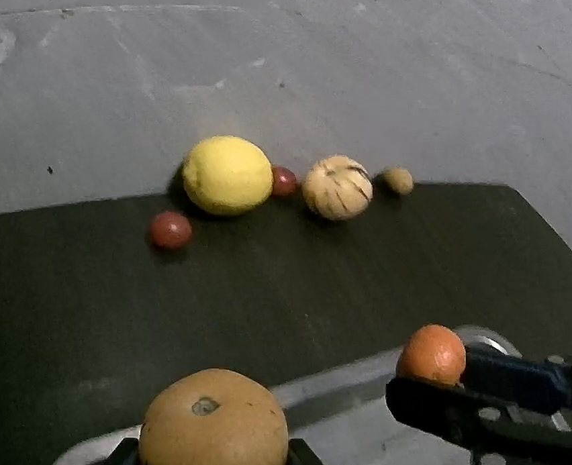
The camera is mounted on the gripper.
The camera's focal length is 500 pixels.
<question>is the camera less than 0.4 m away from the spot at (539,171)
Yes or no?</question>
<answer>no</answer>
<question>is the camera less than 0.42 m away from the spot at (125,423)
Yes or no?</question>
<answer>yes</answer>
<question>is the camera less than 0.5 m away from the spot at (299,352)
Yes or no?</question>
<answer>yes</answer>
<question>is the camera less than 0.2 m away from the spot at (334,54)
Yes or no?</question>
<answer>no</answer>
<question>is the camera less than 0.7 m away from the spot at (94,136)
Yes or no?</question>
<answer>yes</answer>
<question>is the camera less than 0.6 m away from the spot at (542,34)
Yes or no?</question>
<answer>yes</answer>
